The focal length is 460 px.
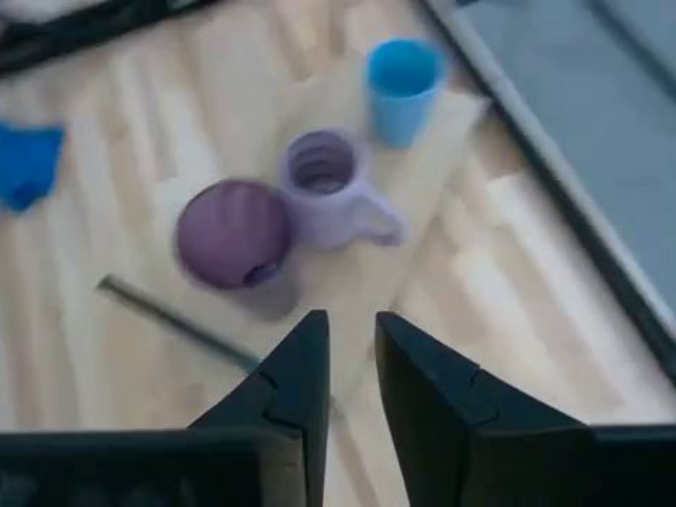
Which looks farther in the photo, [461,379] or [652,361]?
[652,361]

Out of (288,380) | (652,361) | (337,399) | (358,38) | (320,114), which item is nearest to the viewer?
(288,380)

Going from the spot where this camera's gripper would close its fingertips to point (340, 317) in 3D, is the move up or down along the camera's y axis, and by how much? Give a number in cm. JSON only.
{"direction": "down", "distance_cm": 4.6}

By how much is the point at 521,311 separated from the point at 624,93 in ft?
5.010

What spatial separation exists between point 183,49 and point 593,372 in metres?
0.678

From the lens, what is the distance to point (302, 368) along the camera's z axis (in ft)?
0.243

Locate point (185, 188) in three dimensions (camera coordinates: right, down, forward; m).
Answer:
(-0.196, -0.084, 0.579)

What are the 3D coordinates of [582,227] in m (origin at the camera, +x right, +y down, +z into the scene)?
(0.275, -0.029, 0.526)

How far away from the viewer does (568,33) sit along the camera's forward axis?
175.7 cm

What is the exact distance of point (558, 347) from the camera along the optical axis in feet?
1.601

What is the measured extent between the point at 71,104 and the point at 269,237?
50.5 cm

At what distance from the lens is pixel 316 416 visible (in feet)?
0.210

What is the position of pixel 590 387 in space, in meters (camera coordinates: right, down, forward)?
(0.256, 0.136, 0.472)

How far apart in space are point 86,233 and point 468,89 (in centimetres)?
52.8

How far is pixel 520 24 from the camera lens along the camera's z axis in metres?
1.784

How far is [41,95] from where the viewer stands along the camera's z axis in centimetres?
65.4

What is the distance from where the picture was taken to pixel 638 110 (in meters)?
1.606

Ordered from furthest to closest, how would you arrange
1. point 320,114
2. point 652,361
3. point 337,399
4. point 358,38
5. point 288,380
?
point 358,38, point 320,114, point 652,361, point 337,399, point 288,380

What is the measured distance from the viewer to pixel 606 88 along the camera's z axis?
64.93 inches

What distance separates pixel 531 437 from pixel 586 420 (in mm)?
494

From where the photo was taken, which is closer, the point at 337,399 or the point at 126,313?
the point at 337,399

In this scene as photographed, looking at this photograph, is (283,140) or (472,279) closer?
(472,279)

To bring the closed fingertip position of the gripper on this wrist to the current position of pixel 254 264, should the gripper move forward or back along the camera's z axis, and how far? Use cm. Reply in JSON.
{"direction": "forward", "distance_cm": 21.7}

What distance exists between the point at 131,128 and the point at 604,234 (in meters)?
0.610

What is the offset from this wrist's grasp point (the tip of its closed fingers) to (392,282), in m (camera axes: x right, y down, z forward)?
(0.049, 0.012, 0.366)

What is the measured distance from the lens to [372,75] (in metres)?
0.476

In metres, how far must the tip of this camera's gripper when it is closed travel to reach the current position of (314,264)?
0.378
